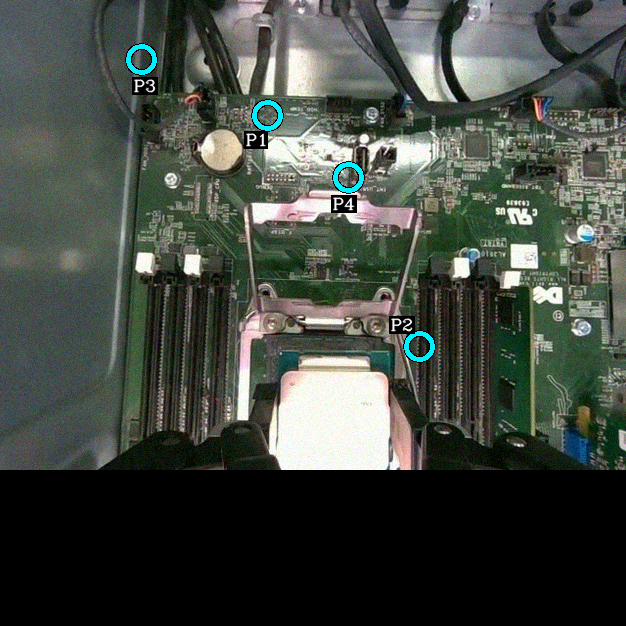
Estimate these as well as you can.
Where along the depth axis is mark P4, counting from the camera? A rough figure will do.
0.19 metres

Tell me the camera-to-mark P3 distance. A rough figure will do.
0.19 metres

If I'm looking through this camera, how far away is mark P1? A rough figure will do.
0.19 metres

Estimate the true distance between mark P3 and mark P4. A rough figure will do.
0.11 metres

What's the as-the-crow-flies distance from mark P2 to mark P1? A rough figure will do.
0.13 metres

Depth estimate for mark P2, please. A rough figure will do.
0.18 metres

